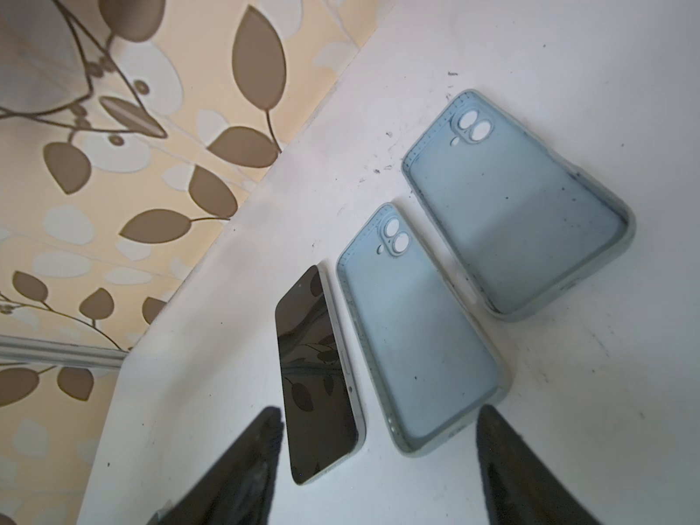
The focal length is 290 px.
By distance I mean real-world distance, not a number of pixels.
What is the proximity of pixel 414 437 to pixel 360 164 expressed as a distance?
228 mm

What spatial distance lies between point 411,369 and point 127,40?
1.578 feet

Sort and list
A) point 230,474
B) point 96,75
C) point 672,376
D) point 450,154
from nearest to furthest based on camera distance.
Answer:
point 230,474 < point 672,376 < point 450,154 < point 96,75

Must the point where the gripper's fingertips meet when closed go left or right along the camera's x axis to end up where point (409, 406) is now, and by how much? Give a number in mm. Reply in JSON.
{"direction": "right", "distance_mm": 27}

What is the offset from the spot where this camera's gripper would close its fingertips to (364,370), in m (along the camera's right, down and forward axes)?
(0.003, 0.022, 0.110)

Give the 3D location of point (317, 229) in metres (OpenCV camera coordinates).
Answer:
(-0.032, -0.033, 0.315)

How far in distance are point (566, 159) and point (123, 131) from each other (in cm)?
54.6

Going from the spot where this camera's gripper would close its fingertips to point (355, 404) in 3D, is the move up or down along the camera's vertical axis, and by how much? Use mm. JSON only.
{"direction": "down", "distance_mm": 38}

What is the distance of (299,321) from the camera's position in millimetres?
264

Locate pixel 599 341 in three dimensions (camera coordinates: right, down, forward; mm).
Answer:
(106, 31, 116)

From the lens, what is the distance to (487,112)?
19.1cm

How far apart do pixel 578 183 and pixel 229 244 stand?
478 millimetres

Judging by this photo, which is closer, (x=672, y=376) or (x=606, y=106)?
(x=672, y=376)

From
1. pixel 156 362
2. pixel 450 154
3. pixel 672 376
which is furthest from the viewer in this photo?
pixel 156 362

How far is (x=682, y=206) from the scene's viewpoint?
0.108 metres

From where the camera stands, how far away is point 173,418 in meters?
0.427

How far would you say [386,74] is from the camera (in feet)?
1.047

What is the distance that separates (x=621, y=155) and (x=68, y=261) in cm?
78.8

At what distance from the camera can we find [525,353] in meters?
0.135

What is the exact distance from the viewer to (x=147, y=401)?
528mm

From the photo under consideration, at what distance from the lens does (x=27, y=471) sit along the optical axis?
2.086ft

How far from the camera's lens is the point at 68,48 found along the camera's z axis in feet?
1.237

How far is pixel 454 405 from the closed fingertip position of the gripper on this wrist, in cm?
7.7

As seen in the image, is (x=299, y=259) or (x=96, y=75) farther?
(x=96, y=75)

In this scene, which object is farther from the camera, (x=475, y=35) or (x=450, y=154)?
(x=475, y=35)

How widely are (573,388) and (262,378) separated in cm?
25.7

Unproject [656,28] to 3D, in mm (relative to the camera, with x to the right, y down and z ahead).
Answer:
(159, -114, 135)
